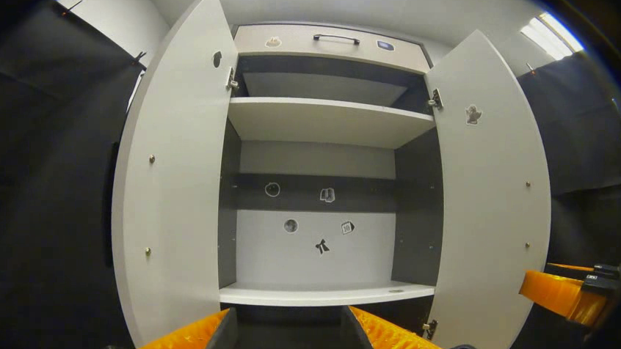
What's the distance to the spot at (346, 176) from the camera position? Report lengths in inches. Approximately 25.5 in.
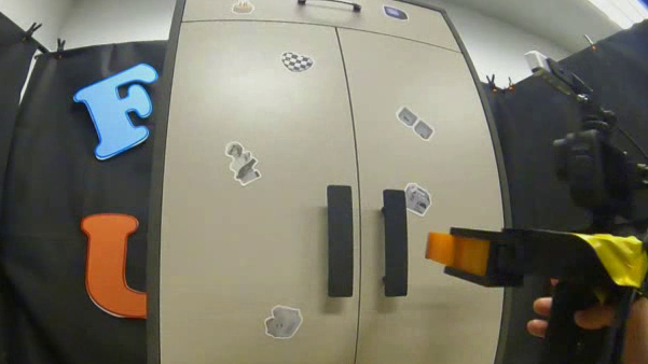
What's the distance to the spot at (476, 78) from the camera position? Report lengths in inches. Approximately 20.7 in.
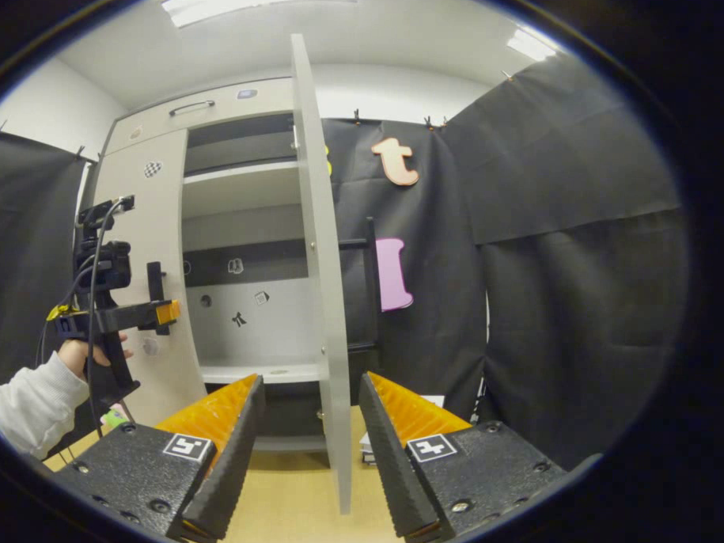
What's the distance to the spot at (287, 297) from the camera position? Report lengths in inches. Approximately 28.1 in.
